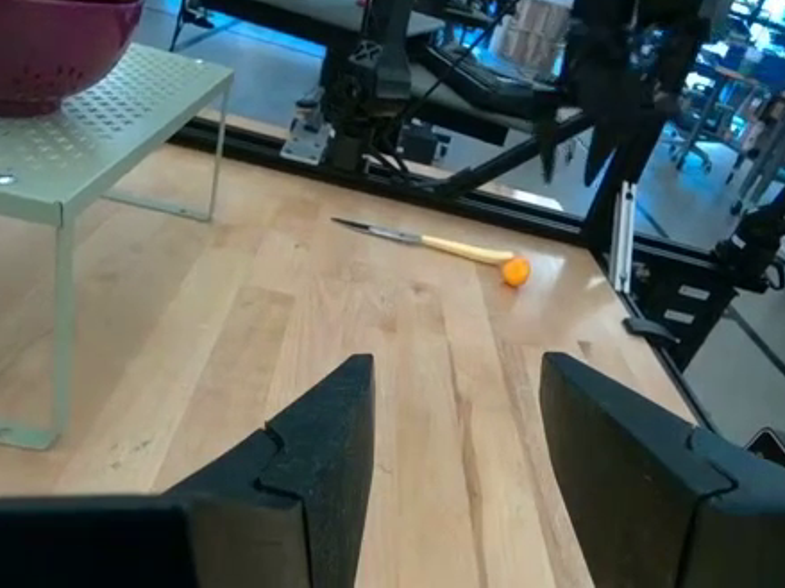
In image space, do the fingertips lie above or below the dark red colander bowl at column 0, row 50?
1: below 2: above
1
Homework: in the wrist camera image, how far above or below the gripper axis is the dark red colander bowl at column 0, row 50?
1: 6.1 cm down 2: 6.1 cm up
2
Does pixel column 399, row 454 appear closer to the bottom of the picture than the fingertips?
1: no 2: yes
2
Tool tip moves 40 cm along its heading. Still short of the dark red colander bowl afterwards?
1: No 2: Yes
1
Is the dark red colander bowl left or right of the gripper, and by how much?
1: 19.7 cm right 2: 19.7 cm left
2
